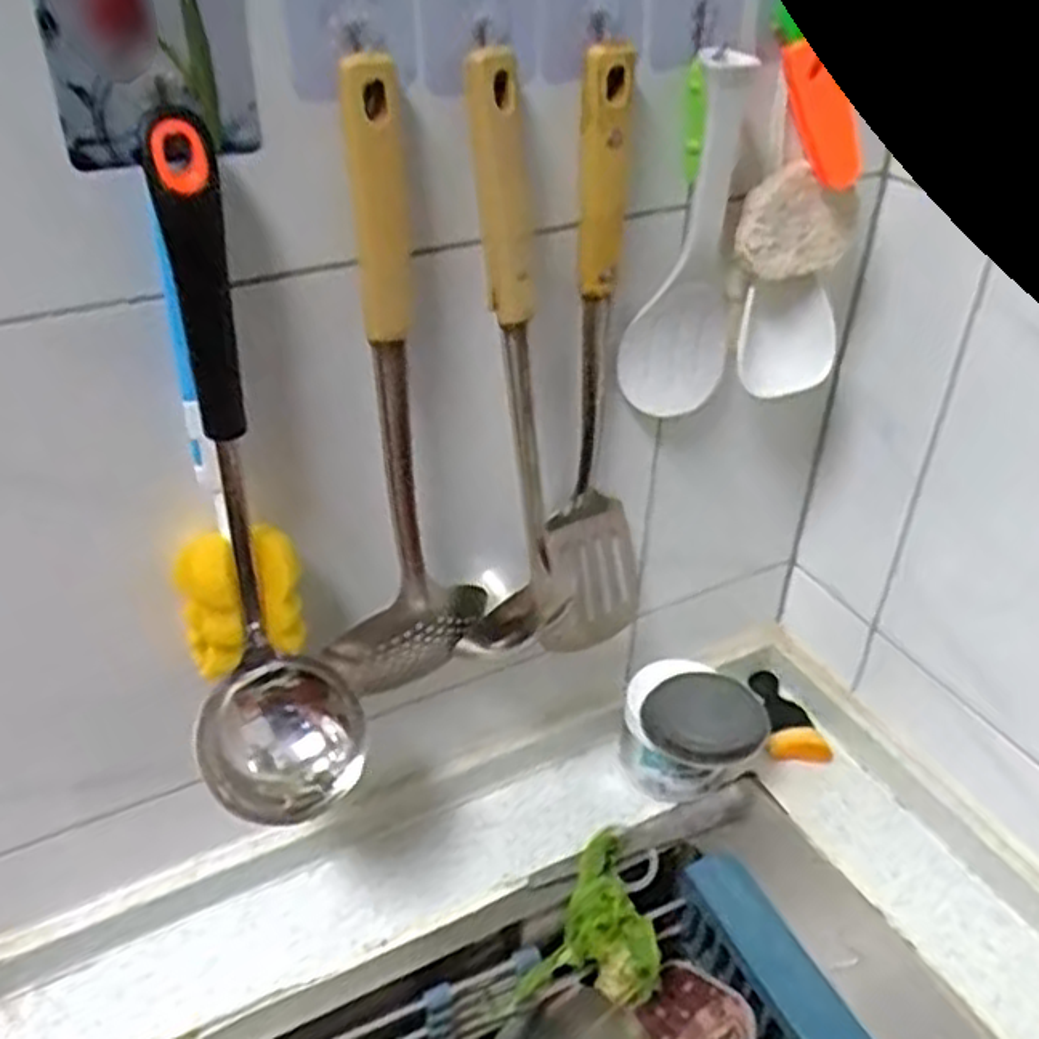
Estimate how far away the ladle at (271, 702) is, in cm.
44.5
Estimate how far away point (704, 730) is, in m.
0.66
